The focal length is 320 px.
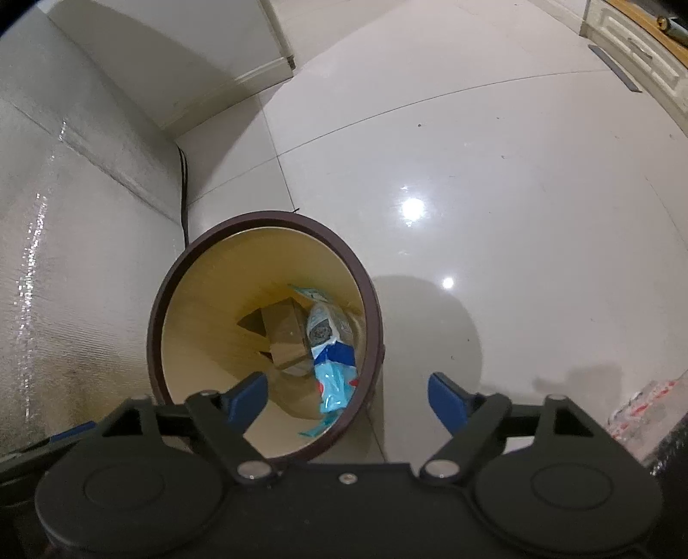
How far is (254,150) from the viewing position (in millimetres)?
679

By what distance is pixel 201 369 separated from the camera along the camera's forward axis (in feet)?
1.159

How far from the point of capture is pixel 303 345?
0.402m

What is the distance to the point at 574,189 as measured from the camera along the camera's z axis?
505 millimetres

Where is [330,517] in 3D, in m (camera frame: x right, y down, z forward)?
(-0.003, 0.036, 0.044)

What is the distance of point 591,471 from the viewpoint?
45 mm

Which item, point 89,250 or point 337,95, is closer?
point 89,250

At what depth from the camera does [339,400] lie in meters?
0.311

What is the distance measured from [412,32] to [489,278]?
2.655 ft

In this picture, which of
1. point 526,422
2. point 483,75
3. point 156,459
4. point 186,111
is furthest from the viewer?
point 186,111

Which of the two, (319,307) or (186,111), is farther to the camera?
(186,111)

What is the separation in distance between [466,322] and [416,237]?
6.74 inches

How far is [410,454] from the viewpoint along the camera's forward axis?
0.460 metres

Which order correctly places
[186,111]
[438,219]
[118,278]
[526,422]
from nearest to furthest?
1. [526,422]
2. [118,278]
3. [438,219]
4. [186,111]

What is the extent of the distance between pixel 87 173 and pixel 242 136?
43.3 centimetres

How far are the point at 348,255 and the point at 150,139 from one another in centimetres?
63.9

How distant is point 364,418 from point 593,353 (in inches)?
16.17

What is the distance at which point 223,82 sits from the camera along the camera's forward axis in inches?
26.70

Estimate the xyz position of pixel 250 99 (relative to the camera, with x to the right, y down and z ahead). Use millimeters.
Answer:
(-280, -562, 744)

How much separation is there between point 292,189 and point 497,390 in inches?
21.20

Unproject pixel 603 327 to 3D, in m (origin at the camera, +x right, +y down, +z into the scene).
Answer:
(0.448, 0.049, 0.435)

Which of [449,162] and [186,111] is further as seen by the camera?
[186,111]

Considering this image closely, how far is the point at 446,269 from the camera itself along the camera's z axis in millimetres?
524
